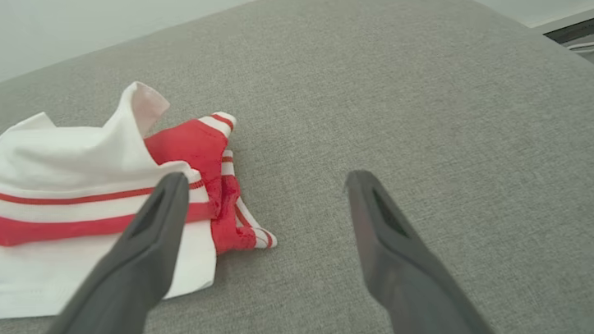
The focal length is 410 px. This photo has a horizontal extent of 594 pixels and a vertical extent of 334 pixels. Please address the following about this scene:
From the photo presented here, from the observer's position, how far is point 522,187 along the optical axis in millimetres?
226

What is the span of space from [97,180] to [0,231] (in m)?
0.062

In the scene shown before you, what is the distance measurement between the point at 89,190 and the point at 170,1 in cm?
50.0

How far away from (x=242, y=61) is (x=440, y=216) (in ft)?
0.719

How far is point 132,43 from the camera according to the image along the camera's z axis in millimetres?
448

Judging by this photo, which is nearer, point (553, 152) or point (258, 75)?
point (553, 152)

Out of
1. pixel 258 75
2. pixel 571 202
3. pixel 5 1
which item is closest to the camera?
pixel 571 202

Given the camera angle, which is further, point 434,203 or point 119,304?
point 434,203

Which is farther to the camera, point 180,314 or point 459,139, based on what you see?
point 459,139

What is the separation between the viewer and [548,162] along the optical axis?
23.6 cm

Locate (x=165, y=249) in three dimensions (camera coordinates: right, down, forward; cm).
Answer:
(-2.7, 1.7, 8.2)

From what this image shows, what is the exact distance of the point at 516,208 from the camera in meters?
0.219

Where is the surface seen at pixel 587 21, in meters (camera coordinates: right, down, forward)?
(0.633, -0.318, 0.924)

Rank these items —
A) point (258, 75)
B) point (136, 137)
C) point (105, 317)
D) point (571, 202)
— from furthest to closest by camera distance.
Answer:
point (258, 75), point (571, 202), point (136, 137), point (105, 317)

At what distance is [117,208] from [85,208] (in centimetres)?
1.7

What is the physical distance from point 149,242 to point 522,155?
0.742 feet

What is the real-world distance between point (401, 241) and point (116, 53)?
433 mm

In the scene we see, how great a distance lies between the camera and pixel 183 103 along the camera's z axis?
320mm

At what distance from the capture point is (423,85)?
29.2 centimetres

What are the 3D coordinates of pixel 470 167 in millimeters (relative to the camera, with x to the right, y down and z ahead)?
(97, 0, 239)

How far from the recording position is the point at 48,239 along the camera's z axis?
7.91 inches

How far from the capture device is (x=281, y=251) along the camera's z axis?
21.7 cm

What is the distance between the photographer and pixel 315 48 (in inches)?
13.93
